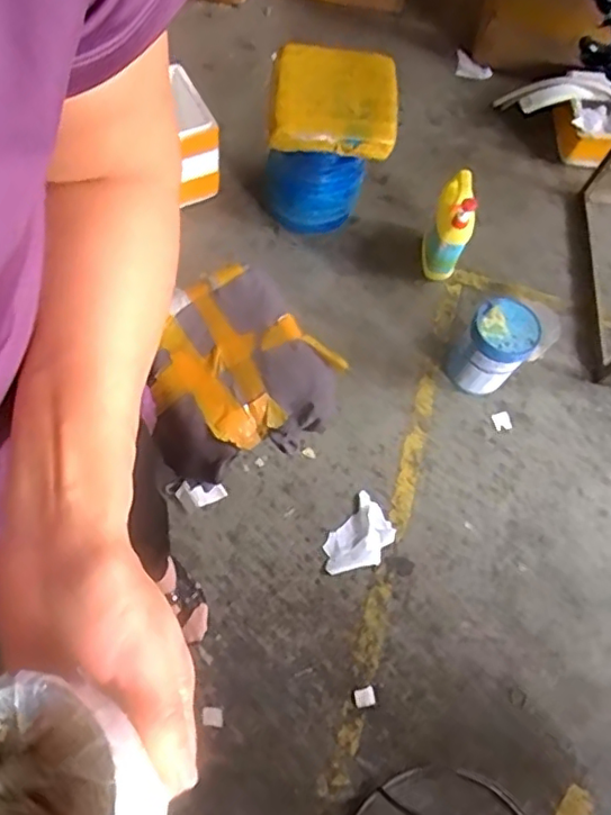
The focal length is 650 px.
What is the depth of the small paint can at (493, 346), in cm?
132.3
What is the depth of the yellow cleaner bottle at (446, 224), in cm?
142.1
